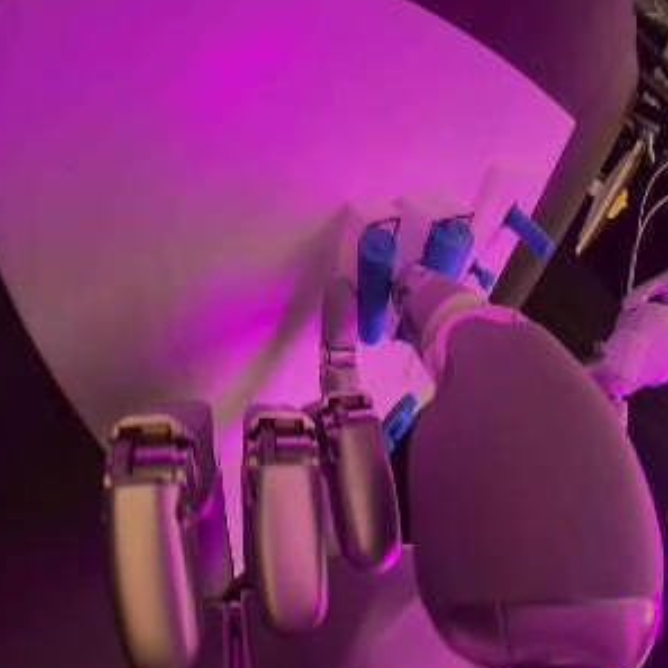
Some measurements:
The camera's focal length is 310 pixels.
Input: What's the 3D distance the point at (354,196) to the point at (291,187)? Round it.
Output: 3cm.
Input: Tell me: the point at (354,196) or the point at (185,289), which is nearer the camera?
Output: The point at (185,289).
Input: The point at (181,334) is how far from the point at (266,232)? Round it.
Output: 4cm.
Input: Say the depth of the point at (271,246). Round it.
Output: 11cm.
